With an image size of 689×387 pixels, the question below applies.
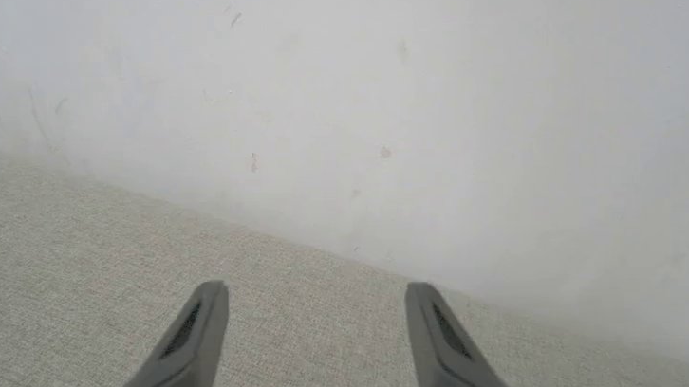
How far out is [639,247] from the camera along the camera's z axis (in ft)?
1.320

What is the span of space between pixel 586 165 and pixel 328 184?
22.2cm

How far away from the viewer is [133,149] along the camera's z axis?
1.689 feet

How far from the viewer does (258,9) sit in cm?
41.5

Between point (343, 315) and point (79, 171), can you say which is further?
point (79, 171)

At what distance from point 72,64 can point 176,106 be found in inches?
4.87

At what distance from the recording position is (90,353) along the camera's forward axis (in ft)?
0.677

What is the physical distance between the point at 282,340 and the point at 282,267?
0.247 feet

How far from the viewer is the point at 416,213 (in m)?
0.448

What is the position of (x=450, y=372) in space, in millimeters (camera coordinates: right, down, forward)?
(19, 33, 83)

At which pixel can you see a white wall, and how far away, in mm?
[474, 37], 378 mm

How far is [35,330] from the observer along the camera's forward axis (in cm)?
21.2

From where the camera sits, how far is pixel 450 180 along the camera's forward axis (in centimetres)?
42.7

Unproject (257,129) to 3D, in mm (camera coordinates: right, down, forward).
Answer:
(-84, -60, 461)

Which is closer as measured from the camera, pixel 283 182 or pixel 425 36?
pixel 425 36

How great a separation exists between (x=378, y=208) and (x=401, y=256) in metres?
0.057

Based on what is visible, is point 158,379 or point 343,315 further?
point 343,315

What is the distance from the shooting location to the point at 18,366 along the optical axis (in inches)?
7.51
